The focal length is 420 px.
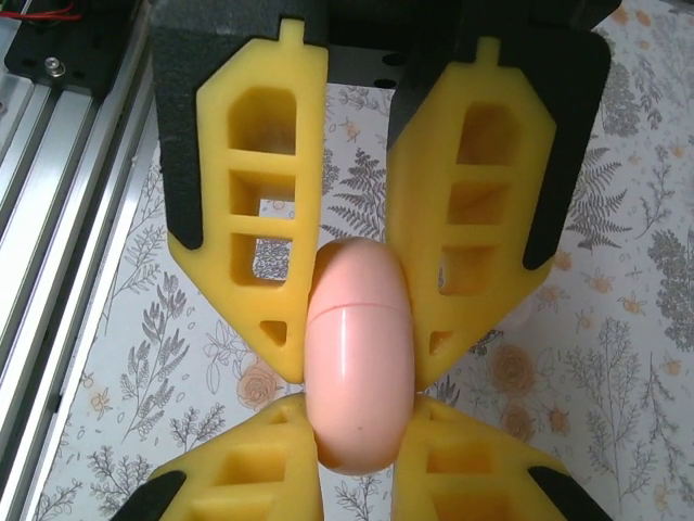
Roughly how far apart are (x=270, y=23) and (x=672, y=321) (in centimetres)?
46.6

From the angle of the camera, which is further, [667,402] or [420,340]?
[667,402]

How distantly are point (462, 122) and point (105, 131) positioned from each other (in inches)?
13.32

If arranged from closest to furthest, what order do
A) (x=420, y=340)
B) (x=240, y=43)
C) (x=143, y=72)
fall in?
(x=240, y=43) < (x=420, y=340) < (x=143, y=72)

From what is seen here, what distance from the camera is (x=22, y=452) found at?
0.842 ft

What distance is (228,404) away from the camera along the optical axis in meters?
0.285

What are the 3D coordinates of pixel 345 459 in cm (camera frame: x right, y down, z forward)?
(-0.1, 3.5, 7.3)

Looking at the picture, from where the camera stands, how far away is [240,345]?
29.8 centimetres

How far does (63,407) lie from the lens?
26.8cm

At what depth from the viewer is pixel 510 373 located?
339mm

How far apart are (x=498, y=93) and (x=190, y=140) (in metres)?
0.049

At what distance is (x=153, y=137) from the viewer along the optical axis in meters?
0.333

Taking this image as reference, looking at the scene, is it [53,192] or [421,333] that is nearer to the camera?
[421,333]

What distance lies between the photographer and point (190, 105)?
63mm

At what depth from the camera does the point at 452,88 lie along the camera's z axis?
0.066 metres

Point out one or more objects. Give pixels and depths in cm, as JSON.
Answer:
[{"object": "case", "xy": [360, 347], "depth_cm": 7.1}]

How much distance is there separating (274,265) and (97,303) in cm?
12.4

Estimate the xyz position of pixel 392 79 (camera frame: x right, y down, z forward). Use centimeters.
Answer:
(1.0, -4.4, 10.3)
